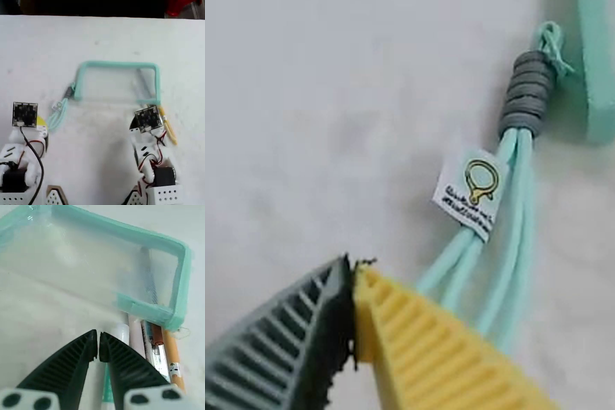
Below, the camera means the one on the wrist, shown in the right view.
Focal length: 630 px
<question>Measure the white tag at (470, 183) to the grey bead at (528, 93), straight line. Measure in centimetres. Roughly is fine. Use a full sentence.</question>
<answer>A string stretched from the white tag at (470, 183) to the grey bead at (528, 93) would measure 4 centimetres.</answer>
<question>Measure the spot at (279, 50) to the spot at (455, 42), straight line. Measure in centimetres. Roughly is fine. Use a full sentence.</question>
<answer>A string stretched from the spot at (279, 50) to the spot at (455, 42) would measure 8 centimetres.</answer>
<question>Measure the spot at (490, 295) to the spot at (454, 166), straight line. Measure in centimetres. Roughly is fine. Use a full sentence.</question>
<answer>A string stretched from the spot at (490, 295) to the spot at (454, 166) would measure 4 centimetres.</answer>
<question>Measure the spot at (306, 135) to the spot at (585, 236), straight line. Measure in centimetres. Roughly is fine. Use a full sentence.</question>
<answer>A string stretched from the spot at (306, 135) to the spot at (585, 236) would measure 11 centimetres.</answer>
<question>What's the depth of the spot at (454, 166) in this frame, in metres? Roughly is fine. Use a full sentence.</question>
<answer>The z-distance from the camera to the spot at (454, 166) is 0.21 metres.</answer>
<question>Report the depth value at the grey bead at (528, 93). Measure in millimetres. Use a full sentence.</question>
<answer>The distance between the lens and the grey bead at (528, 93) is 231 millimetres.</answer>
